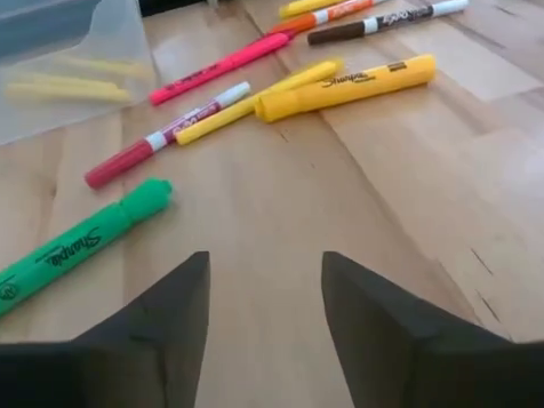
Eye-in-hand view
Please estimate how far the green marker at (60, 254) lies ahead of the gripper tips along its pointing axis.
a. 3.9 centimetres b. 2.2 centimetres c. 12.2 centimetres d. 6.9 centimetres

d.

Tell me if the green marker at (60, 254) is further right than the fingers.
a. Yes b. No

b.

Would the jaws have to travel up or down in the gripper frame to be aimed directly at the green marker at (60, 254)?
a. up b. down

b.

